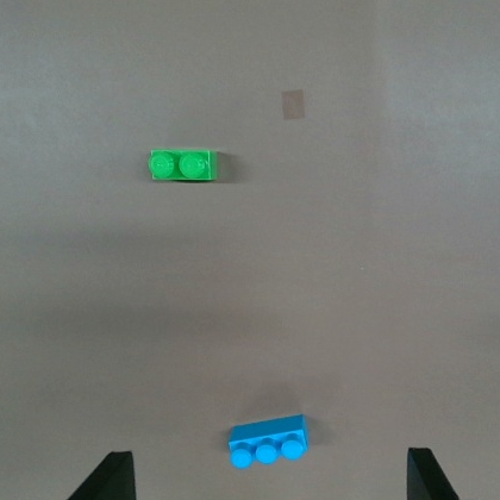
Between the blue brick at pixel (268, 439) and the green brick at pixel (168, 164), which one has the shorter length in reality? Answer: green brick
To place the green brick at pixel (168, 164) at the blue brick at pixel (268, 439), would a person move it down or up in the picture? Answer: down
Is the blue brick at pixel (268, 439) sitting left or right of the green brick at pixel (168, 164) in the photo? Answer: right
